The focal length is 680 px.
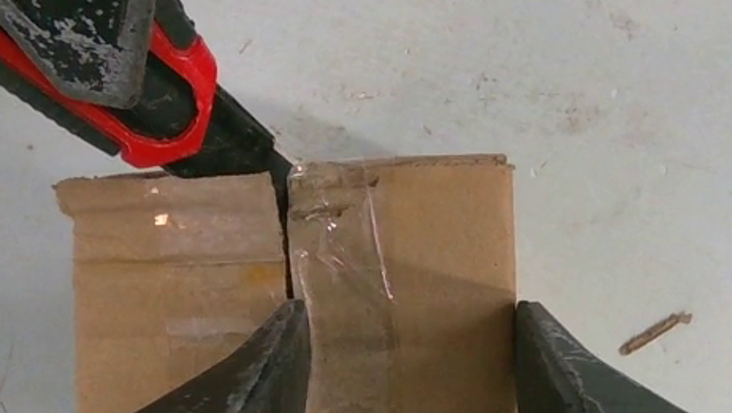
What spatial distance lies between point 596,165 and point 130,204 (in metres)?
0.169

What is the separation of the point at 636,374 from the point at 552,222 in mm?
64

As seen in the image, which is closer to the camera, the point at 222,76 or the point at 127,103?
the point at 127,103

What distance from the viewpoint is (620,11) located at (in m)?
0.248

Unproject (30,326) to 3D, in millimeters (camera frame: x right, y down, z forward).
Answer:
(-147, 54, 312)

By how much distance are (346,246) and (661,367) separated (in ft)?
0.516

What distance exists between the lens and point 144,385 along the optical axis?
0.490ft

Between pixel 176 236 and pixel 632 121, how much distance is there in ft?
0.571

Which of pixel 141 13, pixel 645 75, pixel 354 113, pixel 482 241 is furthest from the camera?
pixel 354 113

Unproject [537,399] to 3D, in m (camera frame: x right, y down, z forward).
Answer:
(0.029, 0.032, 0.110)

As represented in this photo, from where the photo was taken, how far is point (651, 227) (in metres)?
0.242

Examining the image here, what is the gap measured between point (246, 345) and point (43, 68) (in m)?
0.057

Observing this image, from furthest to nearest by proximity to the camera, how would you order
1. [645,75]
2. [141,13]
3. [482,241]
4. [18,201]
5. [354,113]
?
[18,201] → [354,113] → [645,75] → [482,241] → [141,13]

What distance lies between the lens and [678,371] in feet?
0.780

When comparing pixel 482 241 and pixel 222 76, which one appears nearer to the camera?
pixel 482 241

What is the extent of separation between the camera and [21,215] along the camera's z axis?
1.035 feet

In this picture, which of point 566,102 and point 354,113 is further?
point 354,113

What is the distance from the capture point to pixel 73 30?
115 millimetres

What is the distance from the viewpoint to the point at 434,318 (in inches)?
5.52

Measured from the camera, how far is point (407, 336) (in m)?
0.141

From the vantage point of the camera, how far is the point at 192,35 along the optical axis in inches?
5.20

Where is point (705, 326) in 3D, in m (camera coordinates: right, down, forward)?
(0.124, 0.044, 0.236)

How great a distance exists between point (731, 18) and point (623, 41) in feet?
0.127
